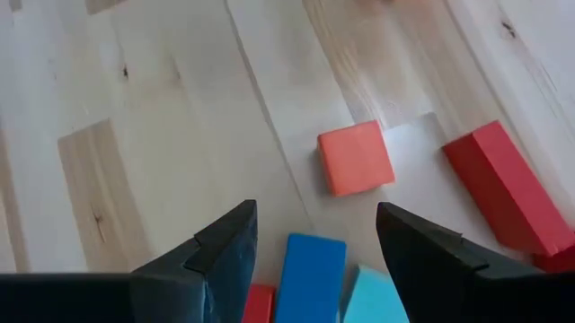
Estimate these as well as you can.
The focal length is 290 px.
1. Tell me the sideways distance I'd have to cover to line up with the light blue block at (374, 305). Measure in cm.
2.8 centimetres to the right.
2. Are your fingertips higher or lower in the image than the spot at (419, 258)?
Higher.
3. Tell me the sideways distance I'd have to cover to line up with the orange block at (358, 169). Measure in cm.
1.9 centimetres to the right.
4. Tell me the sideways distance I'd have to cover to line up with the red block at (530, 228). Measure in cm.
9.1 centimetres to the right.
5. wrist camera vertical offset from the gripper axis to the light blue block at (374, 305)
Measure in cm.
5.5 centimetres down.
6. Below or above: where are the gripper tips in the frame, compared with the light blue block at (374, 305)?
Above.
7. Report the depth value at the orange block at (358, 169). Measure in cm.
13.3 centimetres.
